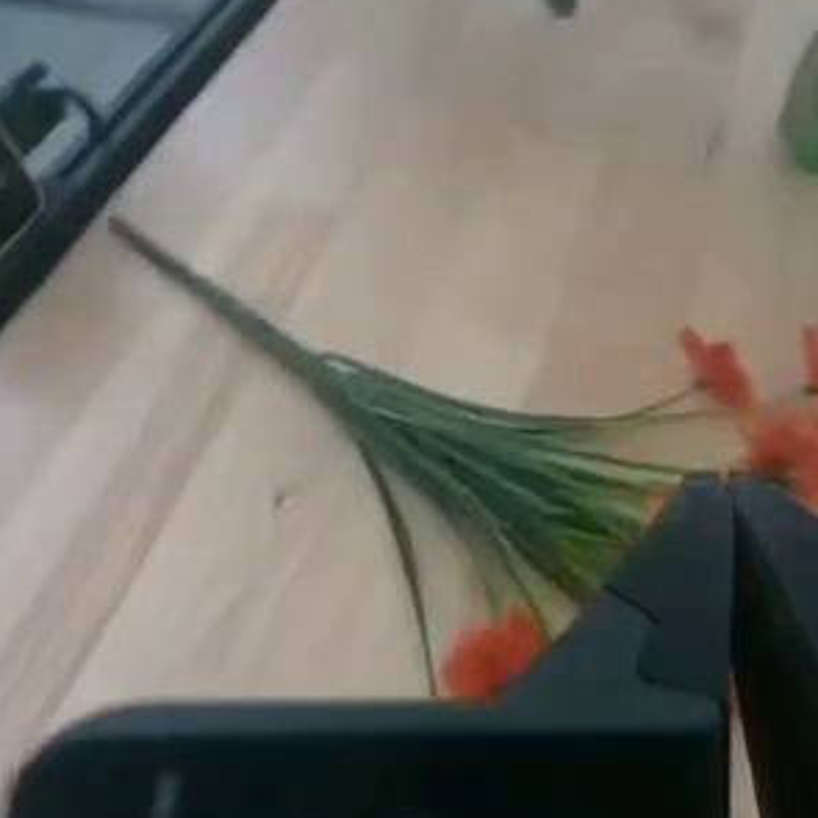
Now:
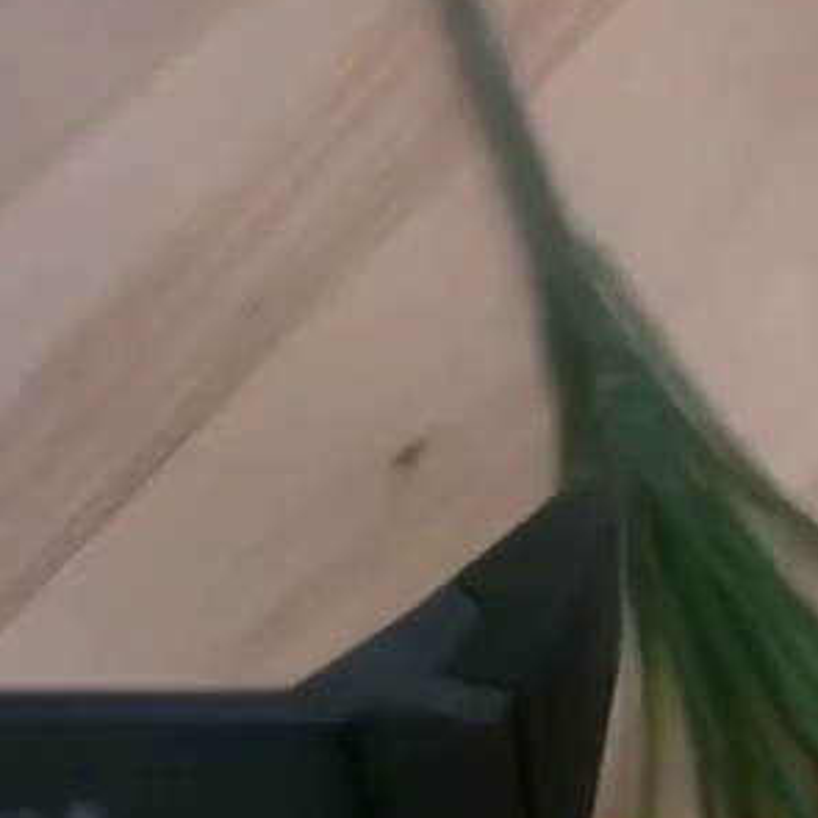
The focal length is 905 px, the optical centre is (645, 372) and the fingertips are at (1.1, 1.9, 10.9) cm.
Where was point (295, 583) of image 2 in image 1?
[238, 587]
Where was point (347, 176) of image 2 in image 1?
[198, 399]
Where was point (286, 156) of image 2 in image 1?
[164, 406]
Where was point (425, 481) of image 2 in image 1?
[293, 509]
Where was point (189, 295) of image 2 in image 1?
[133, 483]
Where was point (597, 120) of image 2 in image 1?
[320, 316]
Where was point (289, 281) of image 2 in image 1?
[183, 455]
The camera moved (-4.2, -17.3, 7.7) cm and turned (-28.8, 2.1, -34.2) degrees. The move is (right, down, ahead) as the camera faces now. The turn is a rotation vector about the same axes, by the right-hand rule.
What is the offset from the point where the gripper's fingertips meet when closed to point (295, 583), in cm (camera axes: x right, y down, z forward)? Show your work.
Same point in image 1: (238, 587)
Lens distortion: small
Corrected for the turn = (238, 587) rotated by (28.8, -2.1, 34.2) degrees = (252, -160)
Shift in y = -160 − 583 = -743 px
Pixels from centre = -160 − 372 = -532 px
Depth = (focal length × move down − pixels from centre × move ahead) ÷ shift = (905 × (-17.3) − (-532) × 7.7) ÷ (-743) = (-15656.5 − (-4096.4)) ÷ (-743) = -11560.1 ÷ (-743) = 15.6 cm
Right of the camera = (x − centre x) × depth ÷ focal length = (295 − 645) × 15.6 ÷ 905 = -6.0 cm
Down from the camera = (y − centre y) × depth ÷ focal length = (583 − 372) × 15.6 ÷ 905 = 3.6 cm
Offset = (right, down, depth) − fingertips = (-6.0, 3.6, 15.6) − (1.1, 1.9, 10.9) = (-7.1, 1.7, 4.7) cm
Between the fingers? no
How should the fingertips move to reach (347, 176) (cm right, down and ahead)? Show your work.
Same point in image 1: (198, 399)
Lens distortion: small
Corrected for the turn = (198, 399) rotated by (28.8, -2.1, 34.2) degrees = (289, -418)
Shift in y = -418 − 176 = -594 px
Pixels from centre = -418 − 372 = -790 px
Depth = (focal length × move down − pixels from centre × move ahead) ÷ shift = (905 × (-17.3) − (-790) × 7.7) ÷ (-594) = (-15656.5 − (-6083)) ÷ (-594) = -9573.5 ÷ (-594) = 16.1 cm
Right of the camera = (x − centre x) × depth ÷ focal length = (347 − 645) × 16.1 ÷ 905 = -5.3 cm
Down from the camera = (y − centre y) × depth ÷ focal length = (176 − 372) × 16.1 ÷ 905 = -3.5 cm
Offset = (right, down, depth) − fingertips = (-5.3, -3.5, 16.1) − (1.1, 1.9, 10.9) = (-6.4, -5.4, 5.2) cm
Between the fingers? no
